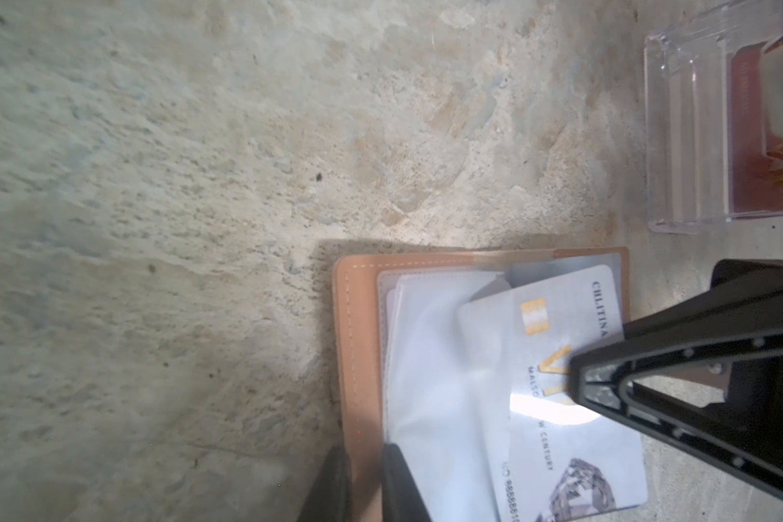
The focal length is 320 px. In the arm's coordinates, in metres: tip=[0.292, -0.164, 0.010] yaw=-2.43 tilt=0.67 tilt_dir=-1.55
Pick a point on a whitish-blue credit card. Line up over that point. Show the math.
Whitish-blue credit card: pixel (571, 460)
Going straight down, the gripper lands at: (358, 458)
Offset right in the picture ≈ 0.086 m
Offset up in the picture ≈ -0.016 m
Picture right, in the arm's axes = (cos(yaw), sin(yaw)) = (cos(-2.43), sin(-2.43)) = (-0.757, -0.653)
Picture up, in the arm's axes = (-sin(yaw), cos(yaw)) = (0.653, -0.757)
Move = offset right · picture right + offset up · picture up = 0.086 · (-0.757, -0.653) + (-0.016) · (0.653, -0.757) = (-0.076, -0.044) m
Goal = tip + move = (0.292, -0.164) + (-0.076, -0.044) = (0.216, -0.208) m
Distance to move = √((-0.076)² + (-0.044)²) = 0.088 m
Lined up already (within 0.02 m)? 0.088 ≥ 0.02, so no
